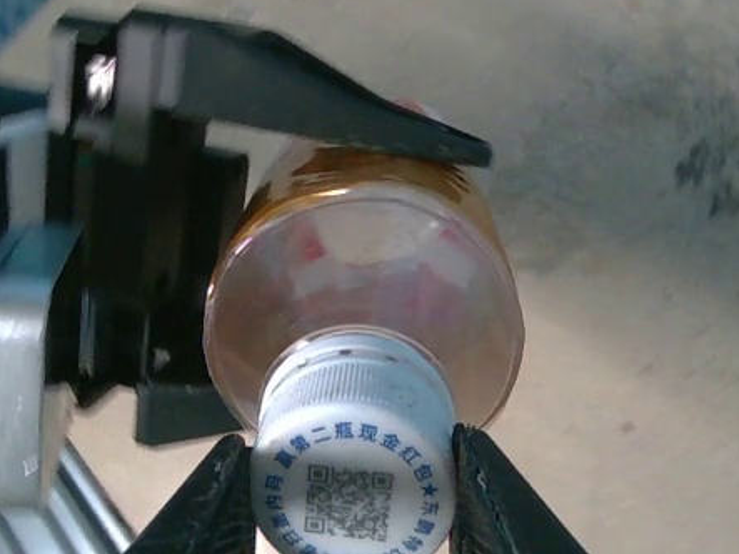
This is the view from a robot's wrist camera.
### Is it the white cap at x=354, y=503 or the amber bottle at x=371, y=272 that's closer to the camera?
The white cap

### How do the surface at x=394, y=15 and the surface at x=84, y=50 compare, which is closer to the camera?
The surface at x=84, y=50

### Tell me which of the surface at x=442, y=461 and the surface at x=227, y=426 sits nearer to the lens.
The surface at x=442, y=461

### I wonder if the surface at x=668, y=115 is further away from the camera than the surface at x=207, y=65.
Yes

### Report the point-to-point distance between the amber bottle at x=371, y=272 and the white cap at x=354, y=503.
50 millimetres

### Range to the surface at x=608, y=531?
338 millimetres

